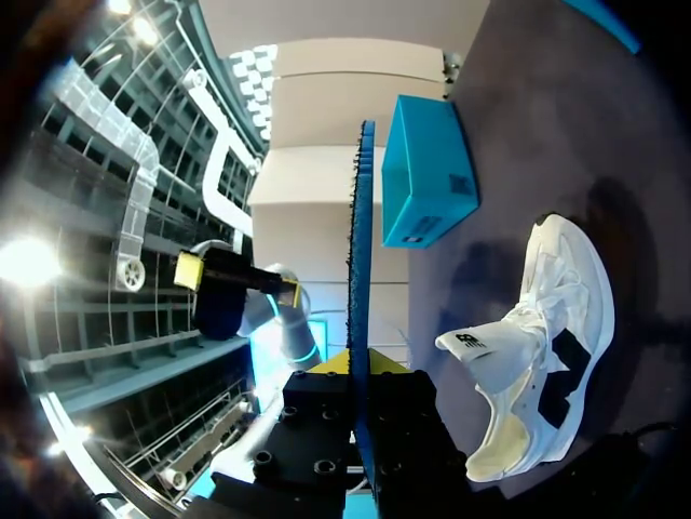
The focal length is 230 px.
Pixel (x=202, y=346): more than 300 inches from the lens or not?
No
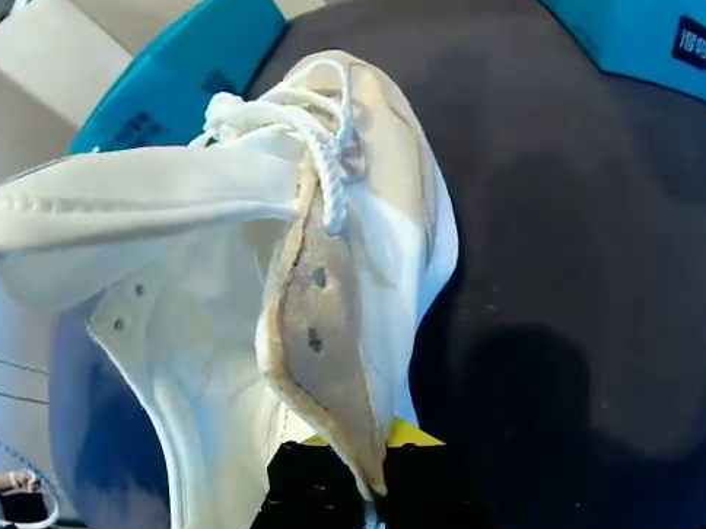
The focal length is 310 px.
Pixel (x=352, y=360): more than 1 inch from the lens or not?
Yes
